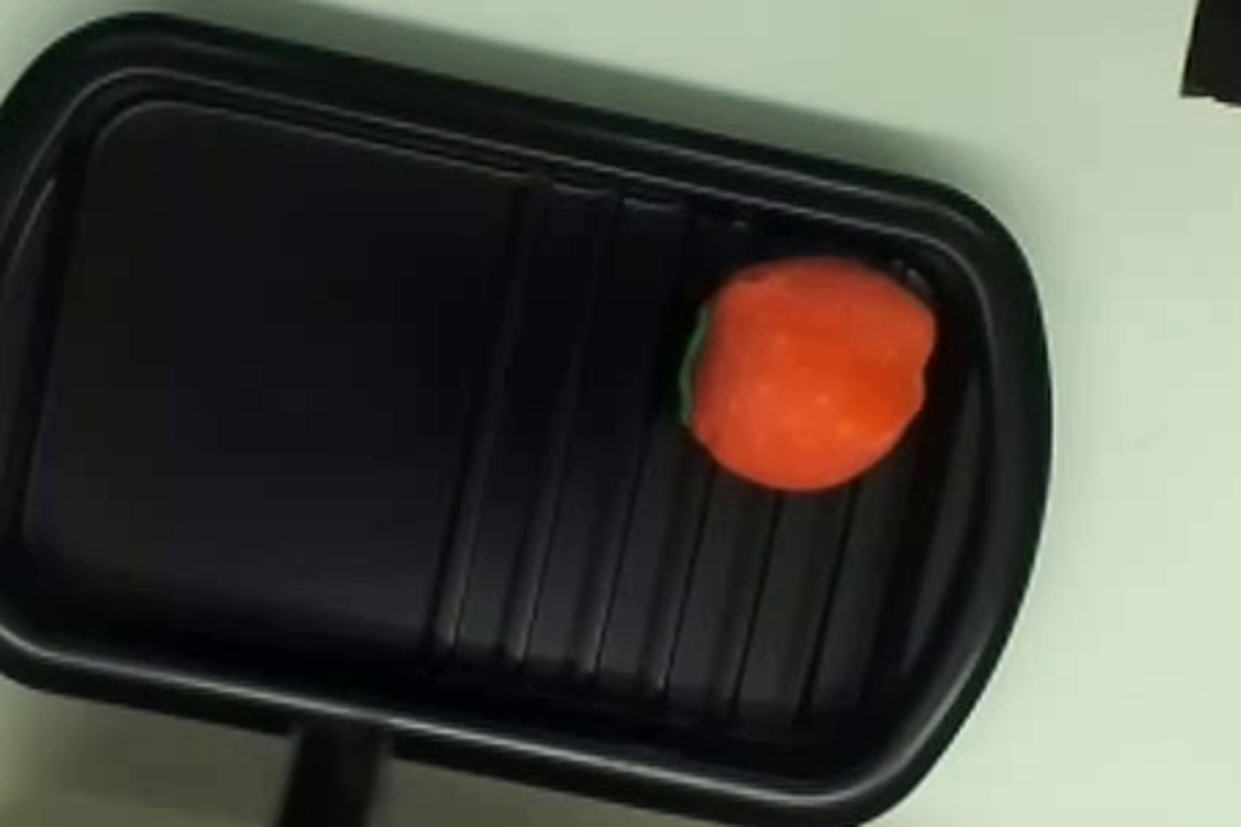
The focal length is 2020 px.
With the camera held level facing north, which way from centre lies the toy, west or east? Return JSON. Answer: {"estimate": "east"}
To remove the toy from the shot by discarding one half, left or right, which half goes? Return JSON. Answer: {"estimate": "right"}
